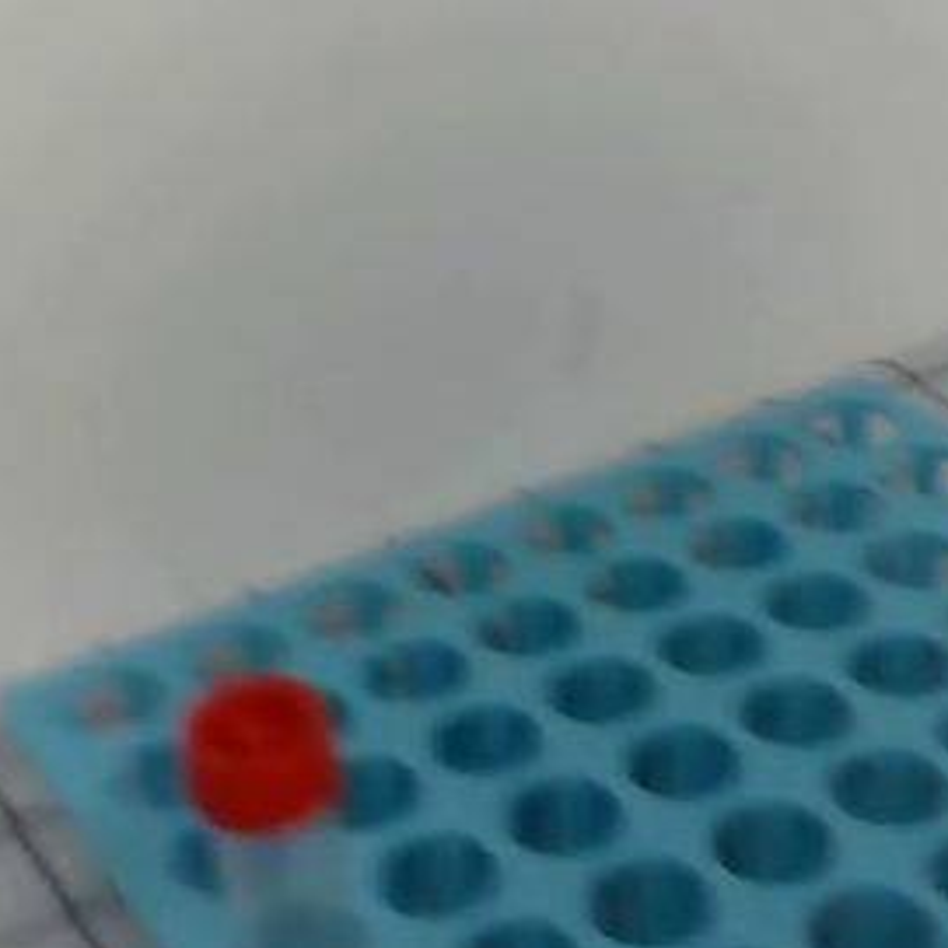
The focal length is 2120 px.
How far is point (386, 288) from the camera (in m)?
0.612
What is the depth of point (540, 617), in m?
0.534
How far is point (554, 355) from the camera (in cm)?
65.6
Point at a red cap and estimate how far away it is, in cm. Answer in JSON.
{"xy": [257, 736], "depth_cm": 42.8}
